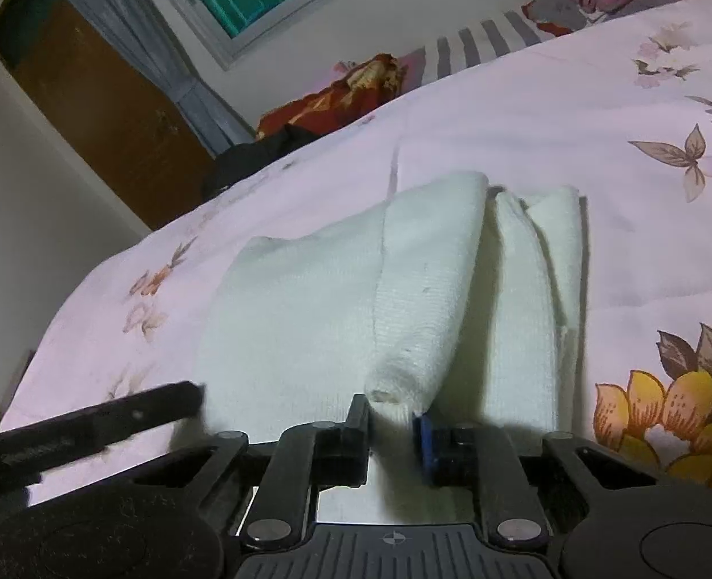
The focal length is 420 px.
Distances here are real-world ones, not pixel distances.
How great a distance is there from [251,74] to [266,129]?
1.796 feet

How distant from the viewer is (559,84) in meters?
0.27

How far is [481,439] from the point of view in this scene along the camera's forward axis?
8.6 centimetres

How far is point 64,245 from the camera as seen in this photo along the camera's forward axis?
206.2 centimetres

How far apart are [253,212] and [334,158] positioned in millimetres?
101

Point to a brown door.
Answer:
[92, 98]

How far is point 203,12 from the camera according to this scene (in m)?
1.56

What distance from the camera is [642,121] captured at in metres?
0.20

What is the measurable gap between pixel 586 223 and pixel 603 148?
0.211 feet

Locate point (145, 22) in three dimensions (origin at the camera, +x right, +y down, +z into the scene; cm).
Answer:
(-98.3, -120.6, 147.1)

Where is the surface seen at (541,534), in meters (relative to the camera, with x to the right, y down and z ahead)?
(0.027, 0.036, 0.051)

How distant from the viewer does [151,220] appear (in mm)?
2439

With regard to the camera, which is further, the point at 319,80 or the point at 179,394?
the point at 319,80

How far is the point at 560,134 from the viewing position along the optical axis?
23.8 cm

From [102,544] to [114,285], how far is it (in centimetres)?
65.8

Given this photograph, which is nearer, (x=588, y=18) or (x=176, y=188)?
(x=588, y=18)

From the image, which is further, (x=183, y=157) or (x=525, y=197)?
(x=183, y=157)

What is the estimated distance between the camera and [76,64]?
1.70m
